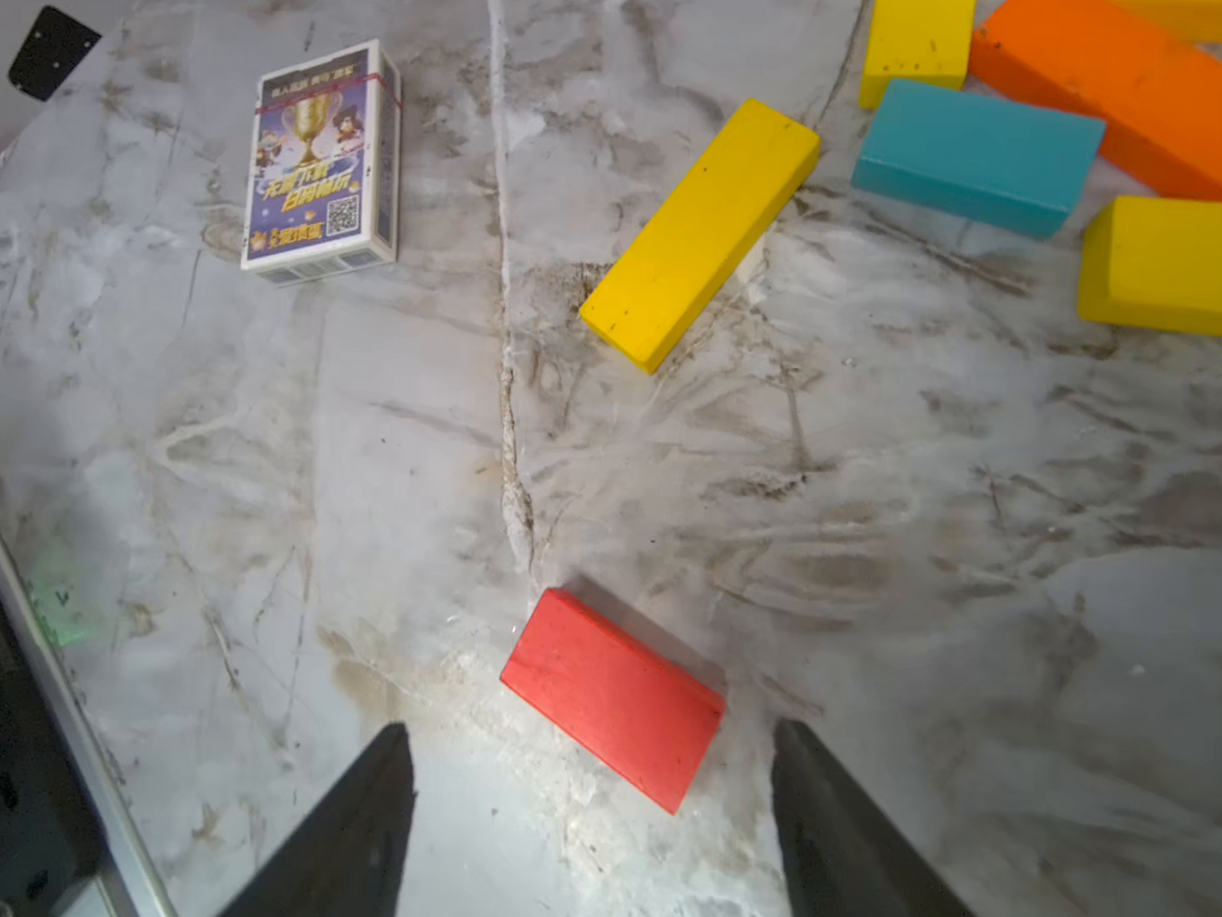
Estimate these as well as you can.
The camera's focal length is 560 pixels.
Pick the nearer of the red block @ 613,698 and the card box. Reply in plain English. Of the red block @ 613,698 and the card box, the lower depth value goes to the red block.
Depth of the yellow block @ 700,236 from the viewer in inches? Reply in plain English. Relative to the camera, the yellow block @ 700,236 sits at a depth of 7.2 inches.
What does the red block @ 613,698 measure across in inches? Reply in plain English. From the image, the width of the red block @ 613,698 is estimated at 1.2 inches.
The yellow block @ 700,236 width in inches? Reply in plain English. The width across the yellow block @ 700,236 works out to 1.2 inches.
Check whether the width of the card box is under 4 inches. yes
